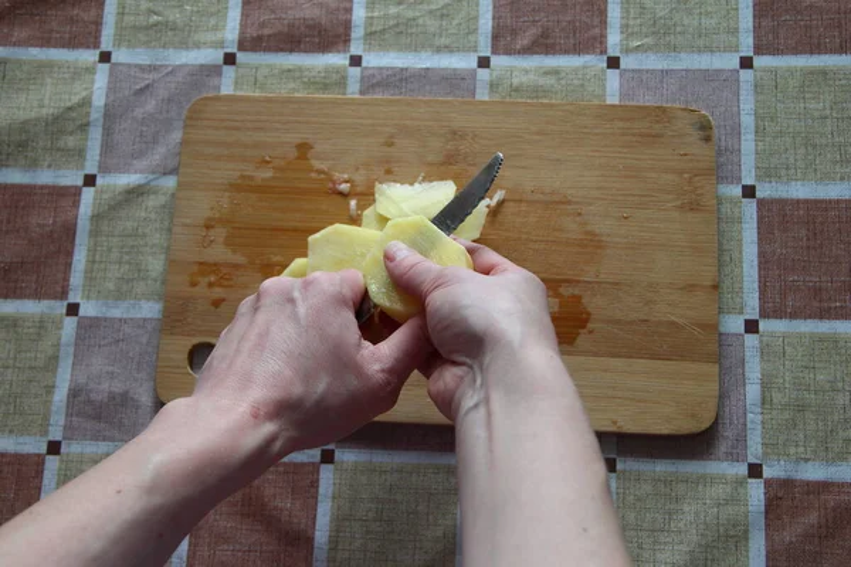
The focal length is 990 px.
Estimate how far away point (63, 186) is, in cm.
61.5
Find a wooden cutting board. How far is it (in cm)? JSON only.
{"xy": [548, 223], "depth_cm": 57.8}
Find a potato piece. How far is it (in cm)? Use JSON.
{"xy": [419, 243], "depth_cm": 52.3}
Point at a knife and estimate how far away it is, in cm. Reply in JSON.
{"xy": [451, 216], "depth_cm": 55.3}
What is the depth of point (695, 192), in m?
0.580
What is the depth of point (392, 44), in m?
0.620
